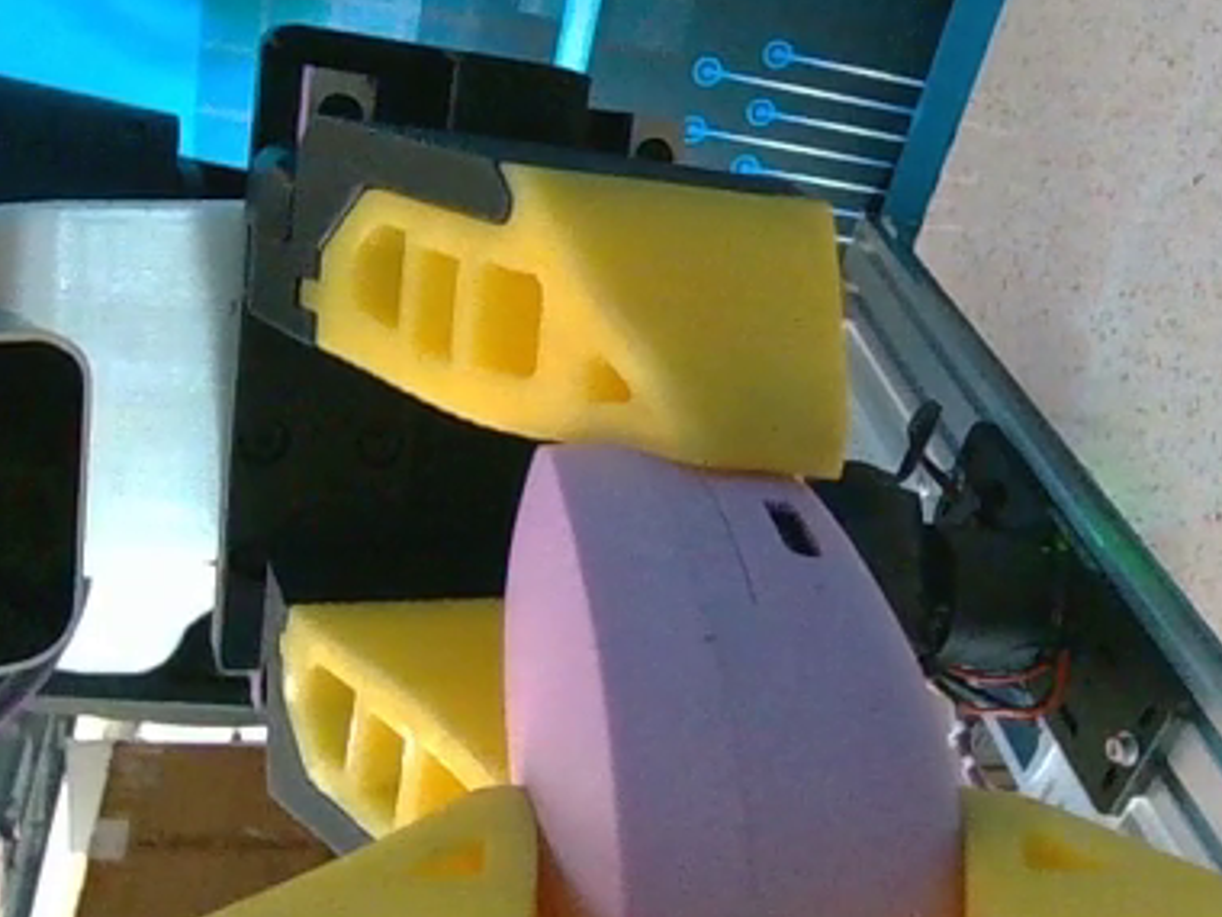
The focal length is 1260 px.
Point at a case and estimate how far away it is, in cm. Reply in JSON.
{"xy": [731, 735], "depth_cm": 8.0}
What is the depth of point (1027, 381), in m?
0.62
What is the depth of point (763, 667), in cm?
8.4
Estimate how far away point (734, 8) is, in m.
0.73
